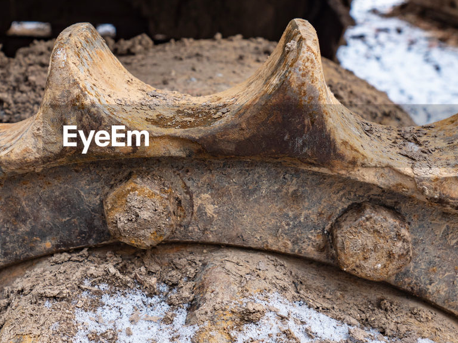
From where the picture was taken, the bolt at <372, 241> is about 30 cm away.
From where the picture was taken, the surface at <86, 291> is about 30 cm away.
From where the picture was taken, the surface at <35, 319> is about 28 cm away.
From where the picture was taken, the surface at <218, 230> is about 32 cm away.
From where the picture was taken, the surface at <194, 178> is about 31 cm away.
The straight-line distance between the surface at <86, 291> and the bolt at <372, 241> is 12 cm.
